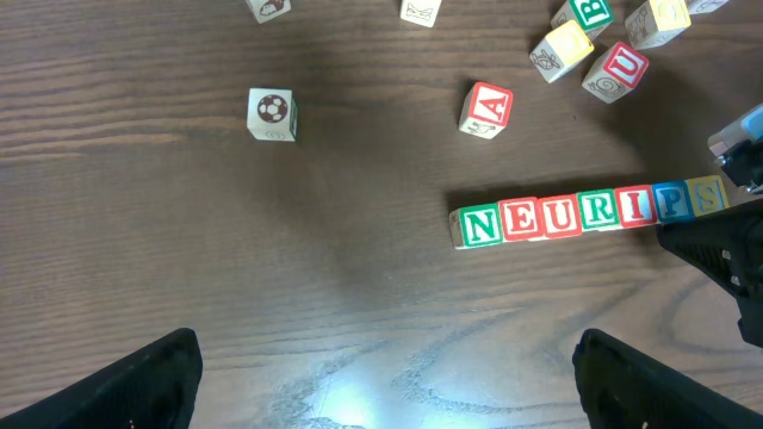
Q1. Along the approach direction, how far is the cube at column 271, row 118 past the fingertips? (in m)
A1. 0.204 m

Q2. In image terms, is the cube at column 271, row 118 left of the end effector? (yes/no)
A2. Yes

